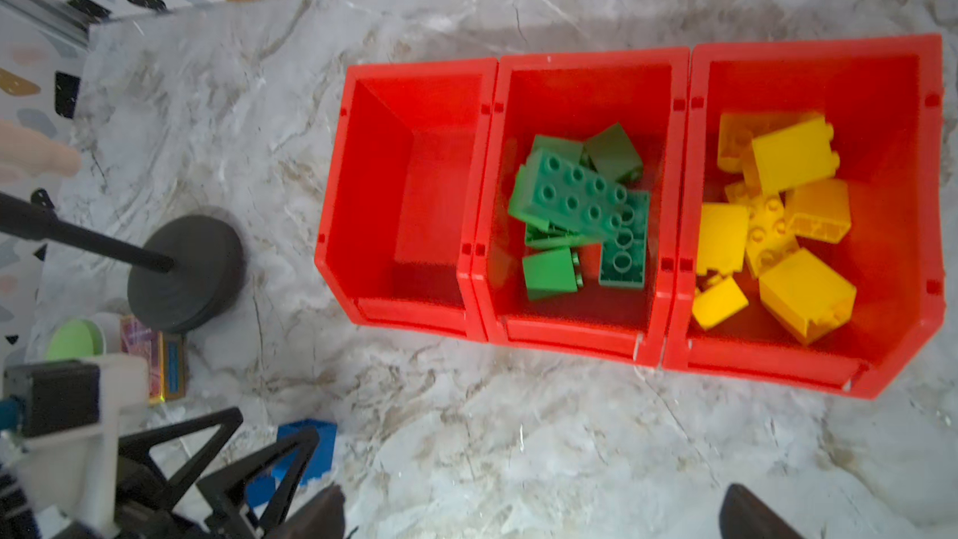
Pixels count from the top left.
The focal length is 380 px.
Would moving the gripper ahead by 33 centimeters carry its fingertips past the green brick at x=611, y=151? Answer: Yes.
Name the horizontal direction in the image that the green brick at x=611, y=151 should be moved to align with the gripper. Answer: Left.
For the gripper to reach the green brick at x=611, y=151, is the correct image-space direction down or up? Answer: Up.
